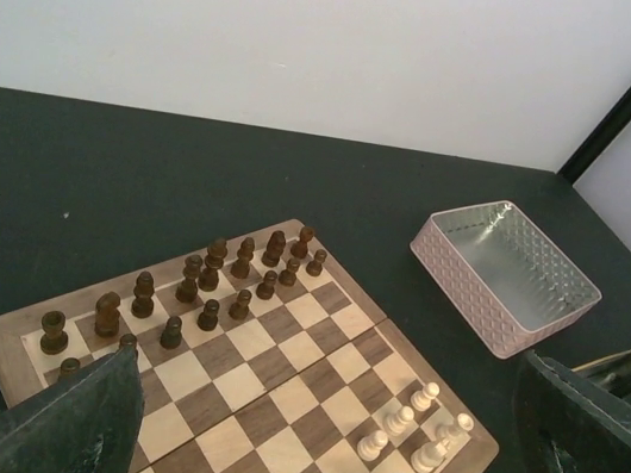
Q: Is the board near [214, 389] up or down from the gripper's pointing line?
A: down
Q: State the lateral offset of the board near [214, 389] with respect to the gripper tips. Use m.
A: 0.084 left
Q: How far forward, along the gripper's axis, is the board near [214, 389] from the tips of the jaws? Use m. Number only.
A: 0.176
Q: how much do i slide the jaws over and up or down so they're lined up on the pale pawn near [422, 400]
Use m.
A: 0.074 right, then 0.225 down
